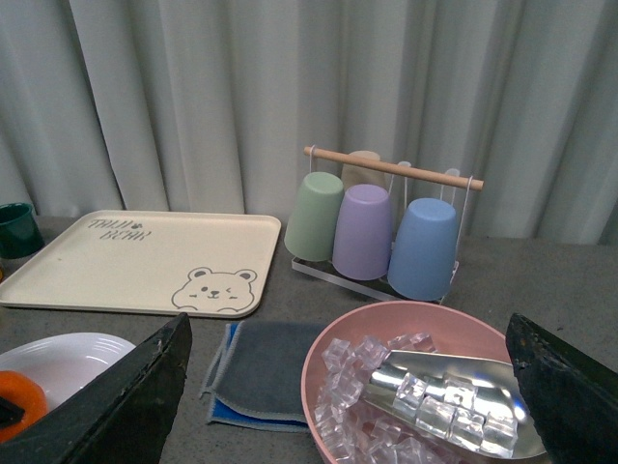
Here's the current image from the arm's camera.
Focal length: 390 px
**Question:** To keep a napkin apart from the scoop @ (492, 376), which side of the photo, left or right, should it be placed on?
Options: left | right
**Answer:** left

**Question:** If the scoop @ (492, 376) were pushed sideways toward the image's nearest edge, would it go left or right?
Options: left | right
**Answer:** right

